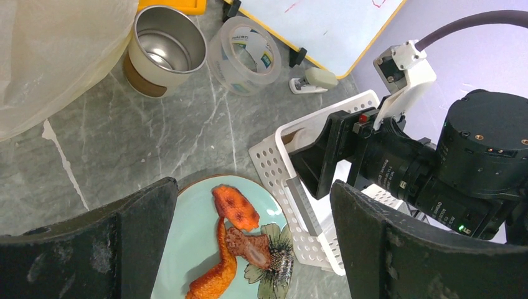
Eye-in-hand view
Q: The plate at column 191, row 255 and the tape roll: which one is farther from the gripper's fingertips?
A: the tape roll
Q: Would the gripper's fingertips need to travel 0.11 m or less in a straight line to reach the food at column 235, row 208?
A: no
